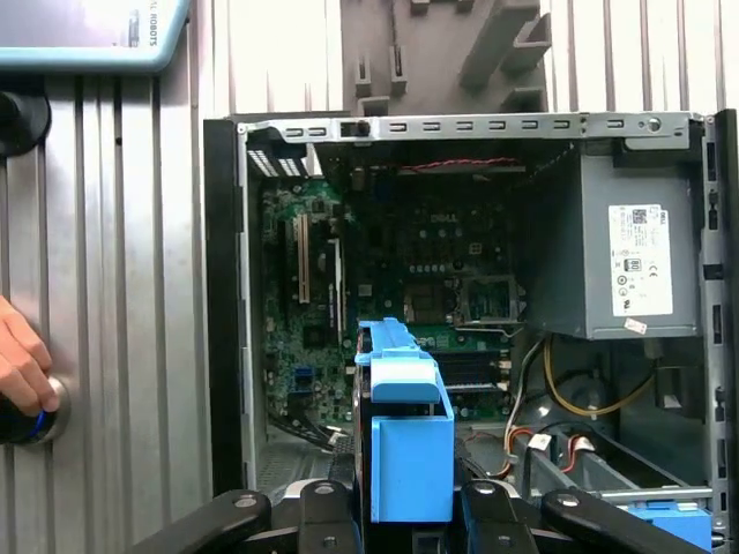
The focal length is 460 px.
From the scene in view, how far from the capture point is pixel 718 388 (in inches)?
12.15

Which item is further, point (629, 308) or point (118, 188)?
point (118, 188)

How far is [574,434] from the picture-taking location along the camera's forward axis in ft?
1.41

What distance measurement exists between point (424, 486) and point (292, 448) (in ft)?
1.15

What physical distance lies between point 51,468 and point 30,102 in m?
0.38

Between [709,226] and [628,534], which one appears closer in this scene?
[628,534]

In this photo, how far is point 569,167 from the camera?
33.5cm

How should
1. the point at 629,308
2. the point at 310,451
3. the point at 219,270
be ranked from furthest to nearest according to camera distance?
the point at 310,451, the point at 629,308, the point at 219,270

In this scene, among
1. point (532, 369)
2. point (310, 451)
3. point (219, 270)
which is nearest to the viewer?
point (219, 270)

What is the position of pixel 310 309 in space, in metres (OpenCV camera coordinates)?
(-0.056, 0.027, 0.455)

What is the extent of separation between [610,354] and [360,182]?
1.014ft

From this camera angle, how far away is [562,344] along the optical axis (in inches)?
18.49

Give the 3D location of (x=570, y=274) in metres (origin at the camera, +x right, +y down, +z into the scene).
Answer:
(0.152, -0.006, 0.339)

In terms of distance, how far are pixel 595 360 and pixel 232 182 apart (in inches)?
15.48

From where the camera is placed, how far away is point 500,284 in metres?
0.45

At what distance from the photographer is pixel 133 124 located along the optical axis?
0.47 metres

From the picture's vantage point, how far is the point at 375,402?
11.2 cm

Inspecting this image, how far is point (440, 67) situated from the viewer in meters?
0.47

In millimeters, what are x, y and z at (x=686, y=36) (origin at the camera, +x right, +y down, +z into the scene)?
(343, -264, 486)

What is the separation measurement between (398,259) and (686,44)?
1.278ft

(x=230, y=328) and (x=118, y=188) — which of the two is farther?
(x=118, y=188)

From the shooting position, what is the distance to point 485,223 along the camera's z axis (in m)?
0.46

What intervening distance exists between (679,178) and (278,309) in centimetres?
35.1
